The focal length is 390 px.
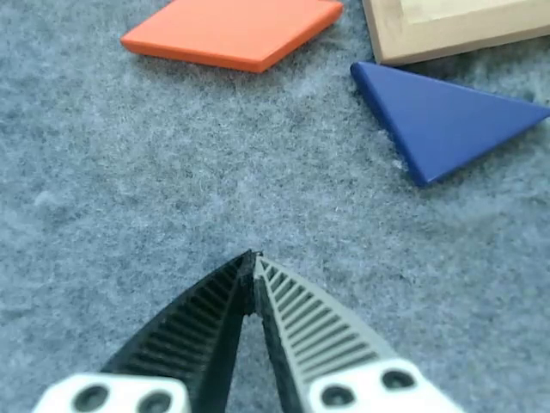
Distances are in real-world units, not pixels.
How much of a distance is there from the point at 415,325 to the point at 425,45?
8.9cm

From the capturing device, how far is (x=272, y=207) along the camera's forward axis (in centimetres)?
13.1

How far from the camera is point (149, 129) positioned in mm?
136

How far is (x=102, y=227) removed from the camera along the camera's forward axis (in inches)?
5.34

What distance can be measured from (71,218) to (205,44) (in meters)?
0.076

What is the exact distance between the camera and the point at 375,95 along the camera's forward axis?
0.123 meters

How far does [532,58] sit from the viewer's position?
0.128 meters

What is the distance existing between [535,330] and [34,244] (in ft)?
0.553

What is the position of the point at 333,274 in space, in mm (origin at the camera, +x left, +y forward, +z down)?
(-20, 128, 22)

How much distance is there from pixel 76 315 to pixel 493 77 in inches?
6.36

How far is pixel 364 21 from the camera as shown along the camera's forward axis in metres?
0.132

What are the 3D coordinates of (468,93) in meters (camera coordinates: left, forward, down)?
(-0.060, 0.120, -0.035)

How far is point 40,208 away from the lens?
0.451 ft

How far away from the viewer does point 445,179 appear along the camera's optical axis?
127 millimetres
